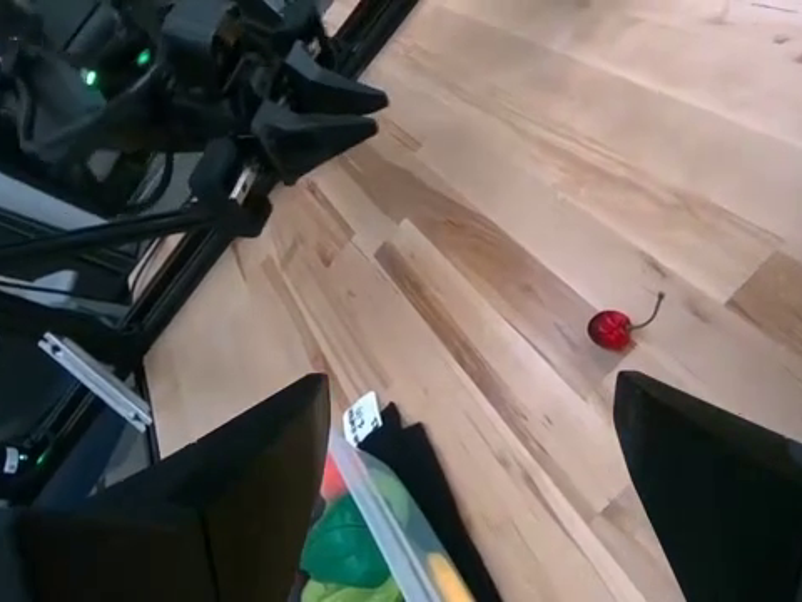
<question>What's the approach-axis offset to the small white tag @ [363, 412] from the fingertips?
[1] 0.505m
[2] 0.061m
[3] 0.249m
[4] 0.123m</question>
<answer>[3]</answer>
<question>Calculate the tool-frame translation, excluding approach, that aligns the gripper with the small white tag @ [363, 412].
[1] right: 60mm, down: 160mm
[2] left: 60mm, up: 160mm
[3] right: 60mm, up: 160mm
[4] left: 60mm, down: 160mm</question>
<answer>[4]</answer>
